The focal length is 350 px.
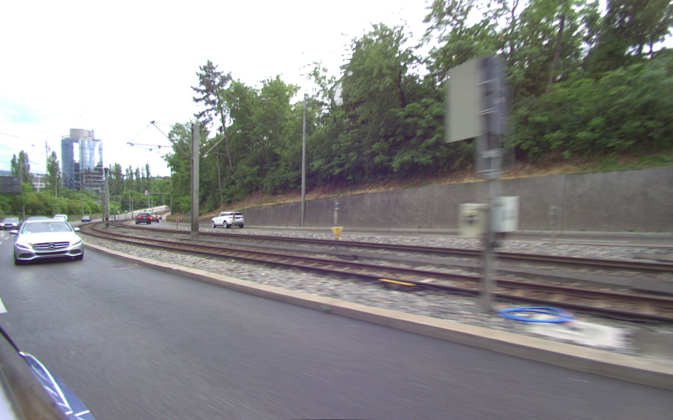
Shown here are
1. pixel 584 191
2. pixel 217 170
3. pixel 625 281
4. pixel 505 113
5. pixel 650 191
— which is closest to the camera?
pixel 505 113

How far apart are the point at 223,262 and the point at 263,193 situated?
30.9m

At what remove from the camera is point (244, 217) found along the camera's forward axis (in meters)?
34.0

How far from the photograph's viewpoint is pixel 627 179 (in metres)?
16.9

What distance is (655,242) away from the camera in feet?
40.4

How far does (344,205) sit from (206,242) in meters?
13.1

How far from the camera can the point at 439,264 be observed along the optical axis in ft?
30.8

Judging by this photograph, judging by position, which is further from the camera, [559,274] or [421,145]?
[421,145]

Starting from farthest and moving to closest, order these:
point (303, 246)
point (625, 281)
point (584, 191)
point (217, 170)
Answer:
point (217, 170) → point (584, 191) → point (303, 246) → point (625, 281)

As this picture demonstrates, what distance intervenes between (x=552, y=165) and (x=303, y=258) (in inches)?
655

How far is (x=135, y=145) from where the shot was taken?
1779cm

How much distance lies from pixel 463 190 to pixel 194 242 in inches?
641

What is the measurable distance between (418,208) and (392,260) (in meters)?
14.5

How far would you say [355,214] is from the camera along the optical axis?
2769cm

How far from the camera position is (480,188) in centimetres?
2141

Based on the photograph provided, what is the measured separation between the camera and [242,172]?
4310 centimetres

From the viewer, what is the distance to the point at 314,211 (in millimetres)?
30968

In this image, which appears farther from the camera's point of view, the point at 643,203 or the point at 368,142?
the point at 368,142

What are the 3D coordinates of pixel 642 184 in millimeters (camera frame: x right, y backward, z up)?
(14733, -16556, 1134)

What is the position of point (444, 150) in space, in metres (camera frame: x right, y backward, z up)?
(7.52, -23.21, 3.79)

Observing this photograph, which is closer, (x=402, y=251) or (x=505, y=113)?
(x=505, y=113)

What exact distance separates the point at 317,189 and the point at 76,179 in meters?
28.5

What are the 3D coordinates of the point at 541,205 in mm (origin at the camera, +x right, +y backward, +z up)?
(11549, -19180, 169)
